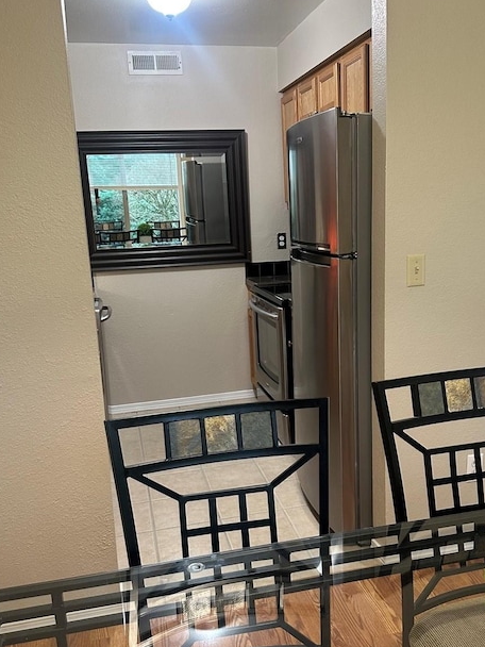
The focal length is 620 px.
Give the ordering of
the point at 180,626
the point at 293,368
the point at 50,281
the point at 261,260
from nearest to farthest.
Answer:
the point at 180,626 → the point at 50,281 → the point at 293,368 → the point at 261,260

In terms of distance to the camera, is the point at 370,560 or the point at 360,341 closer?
the point at 370,560

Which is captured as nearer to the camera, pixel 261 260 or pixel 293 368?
pixel 293 368

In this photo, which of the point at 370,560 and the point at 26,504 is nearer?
the point at 370,560

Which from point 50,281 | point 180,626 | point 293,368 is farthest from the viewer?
point 293,368

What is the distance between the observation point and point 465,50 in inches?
85.5

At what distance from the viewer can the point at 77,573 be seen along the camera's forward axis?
2.18m

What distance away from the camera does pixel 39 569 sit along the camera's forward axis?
2.15 meters

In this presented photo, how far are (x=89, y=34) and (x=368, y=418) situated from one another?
2.98m

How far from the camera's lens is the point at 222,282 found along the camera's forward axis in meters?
4.54

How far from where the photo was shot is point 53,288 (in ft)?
6.59

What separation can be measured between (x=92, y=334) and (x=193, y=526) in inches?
48.7

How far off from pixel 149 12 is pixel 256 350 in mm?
2180

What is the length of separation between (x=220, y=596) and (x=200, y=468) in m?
2.13

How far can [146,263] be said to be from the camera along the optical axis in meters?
4.40

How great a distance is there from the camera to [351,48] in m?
3.10

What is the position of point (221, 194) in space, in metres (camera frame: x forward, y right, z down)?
(4.50, -0.14, -0.92)

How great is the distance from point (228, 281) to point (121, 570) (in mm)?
3293

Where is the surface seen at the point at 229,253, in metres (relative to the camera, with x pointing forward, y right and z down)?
(4.50, -0.09, -0.50)

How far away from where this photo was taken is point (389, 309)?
2.28 metres

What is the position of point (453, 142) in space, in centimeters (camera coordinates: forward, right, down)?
(222, 76, -65)

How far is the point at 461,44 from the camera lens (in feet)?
7.10

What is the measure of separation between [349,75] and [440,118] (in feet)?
3.56
